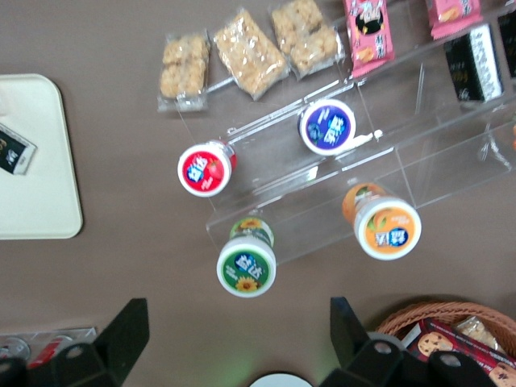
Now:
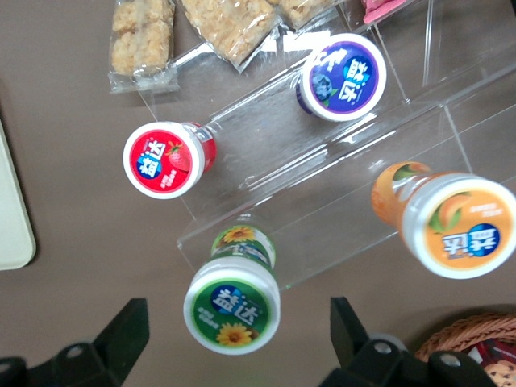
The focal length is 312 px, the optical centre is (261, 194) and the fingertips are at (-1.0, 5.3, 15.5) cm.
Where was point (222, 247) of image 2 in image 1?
[239, 231]
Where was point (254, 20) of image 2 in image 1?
[270, 67]
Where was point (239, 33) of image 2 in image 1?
[258, 75]
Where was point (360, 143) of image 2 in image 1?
[339, 167]
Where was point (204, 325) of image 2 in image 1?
[228, 277]
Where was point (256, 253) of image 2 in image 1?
[263, 237]
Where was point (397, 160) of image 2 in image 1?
[363, 180]
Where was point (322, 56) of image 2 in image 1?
[315, 113]
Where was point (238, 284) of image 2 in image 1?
[252, 253]
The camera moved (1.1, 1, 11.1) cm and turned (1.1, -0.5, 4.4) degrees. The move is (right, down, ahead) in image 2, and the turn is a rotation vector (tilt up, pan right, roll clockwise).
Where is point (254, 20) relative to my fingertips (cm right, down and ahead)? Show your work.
In image 1: (270, 67)
Lens distortion: small
With the camera's turn undone = (270, 67) rotated by (-1.1, 0.5, -4.4) degrees = (263, 73)
Parallax in y = 73 - 20 = 53 px
Pixels from centre = 73 - 194 = -121 px
Depth = (focal length * move down - pixels from centre * move ahead) / parallax = (312 * 1 - (-121) * 11.1) / 53 = (312 - (-1343.1)) / 53 = 1655.1 / 53 = 31.2 cm
Right of the camera: about -0.7 cm
Down from the camera: about -17.6 cm
Offset = (right, down, depth) - fingertips = (-0.7, -17.6, 31.2) - (-1.0, 5.3, 15.5) = (0.3, -22.9, 15.7) cm
Would the fingertips close on that exact spot? no
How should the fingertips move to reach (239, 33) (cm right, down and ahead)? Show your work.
In image 1: (258, 75)
Lens distortion: small
With the camera's turn undone = (258, 75) rotated by (-1.1, 0.5, -4.4) degrees = (252, 82)
Parallax in y = 82 - 33 = 49 px
Pixels from centre = 82 - 194 = -112 px
Depth = (focal length * move down - pixels from centre * move ahead) / parallax = (312 * 1 - (-112) * 11.1) / 49 = (312 - (-1243.2)) / 49 = 1555.2 / 49 = 31.7 cm
Right of the camera = (x - centre x) * depth / focal length = (239 - 261) * 31.7 / 312 = -2.2 cm
Down from the camera = (y - centre y) * depth / focal length = (33 - 194) * 31.7 / 312 = -16.4 cm
Offset = (right, down, depth) - fingertips = (-2.2, -16.4, 31.7) - (-1.0, 5.3, 15.5) = (-1.2, -21.7, 16.2) cm
Would the fingertips close on that exact spot? no
